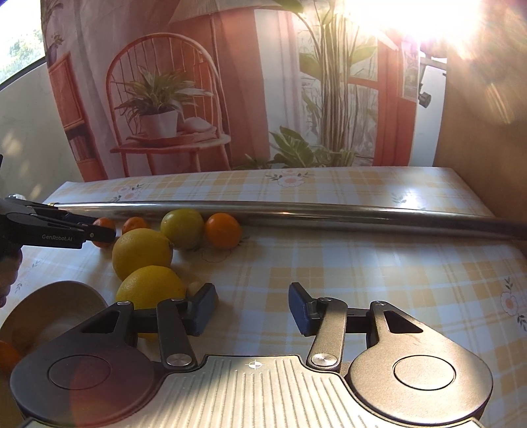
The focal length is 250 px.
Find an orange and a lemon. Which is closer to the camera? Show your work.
Orange: at (222, 227), depth ≈ 23.9 cm
Lemon: at (141, 247), depth ≈ 20.3 cm
Compare the depths: 20.3 < 23.9
Answer: lemon
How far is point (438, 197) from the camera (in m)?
0.28
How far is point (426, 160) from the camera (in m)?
0.51
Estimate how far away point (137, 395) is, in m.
0.04
